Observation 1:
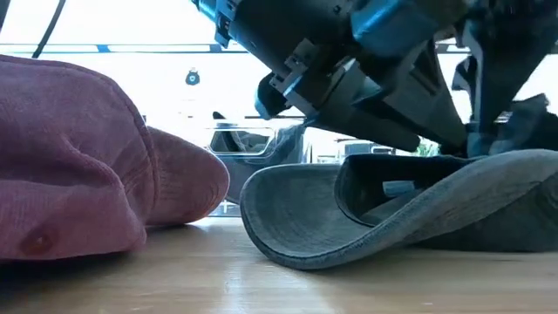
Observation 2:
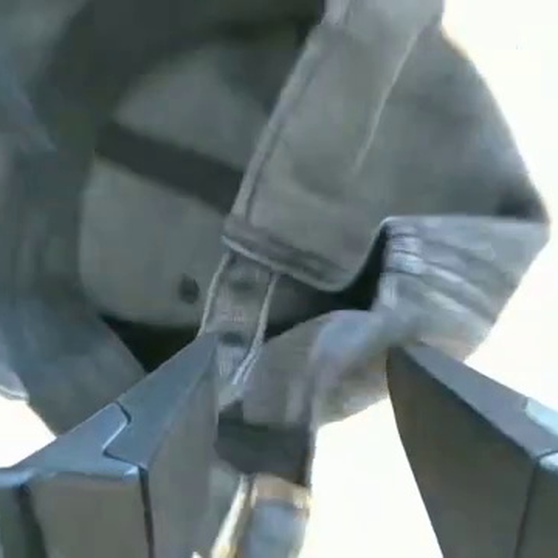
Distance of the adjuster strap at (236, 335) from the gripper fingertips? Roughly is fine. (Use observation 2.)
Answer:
0.03 metres
